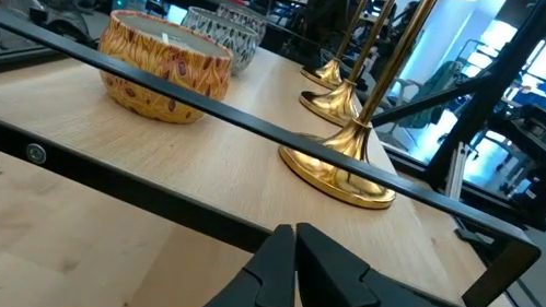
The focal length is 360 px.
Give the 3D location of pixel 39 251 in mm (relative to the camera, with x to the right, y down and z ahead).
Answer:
(-168, 71, 243)

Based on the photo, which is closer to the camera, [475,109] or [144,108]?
[144,108]

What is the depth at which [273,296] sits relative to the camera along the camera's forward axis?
62 mm

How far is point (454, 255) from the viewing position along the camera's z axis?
0.510 meters

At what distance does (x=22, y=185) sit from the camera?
0.294m

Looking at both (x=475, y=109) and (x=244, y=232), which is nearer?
(x=244, y=232)

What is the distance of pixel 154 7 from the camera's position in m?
1.116

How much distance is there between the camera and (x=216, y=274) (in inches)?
11.53

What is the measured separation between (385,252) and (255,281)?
90mm

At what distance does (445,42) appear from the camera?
4.422 m

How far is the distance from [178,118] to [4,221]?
19.1 cm

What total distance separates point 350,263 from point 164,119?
11.9 centimetres

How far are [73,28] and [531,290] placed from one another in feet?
10.147

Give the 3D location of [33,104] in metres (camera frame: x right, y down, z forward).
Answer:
(-0.094, -0.019, 0.135)

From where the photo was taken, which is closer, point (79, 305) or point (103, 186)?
point (103, 186)

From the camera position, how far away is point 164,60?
5.78 inches

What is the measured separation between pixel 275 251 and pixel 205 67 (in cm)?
10.0

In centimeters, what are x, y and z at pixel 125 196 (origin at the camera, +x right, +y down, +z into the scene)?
(-5.3, 1.5, 12.5)

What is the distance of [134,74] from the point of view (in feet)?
0.359

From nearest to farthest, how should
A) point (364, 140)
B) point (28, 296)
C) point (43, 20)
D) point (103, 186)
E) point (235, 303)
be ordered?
point (235, 303), point (103, 186), point (364, 140), point (28, 296), point (43, 20)

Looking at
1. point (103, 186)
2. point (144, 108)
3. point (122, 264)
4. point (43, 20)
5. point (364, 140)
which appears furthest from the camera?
point (43, 20)

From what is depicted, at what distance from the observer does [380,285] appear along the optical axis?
0.066m

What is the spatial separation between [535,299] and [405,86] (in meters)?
3.001
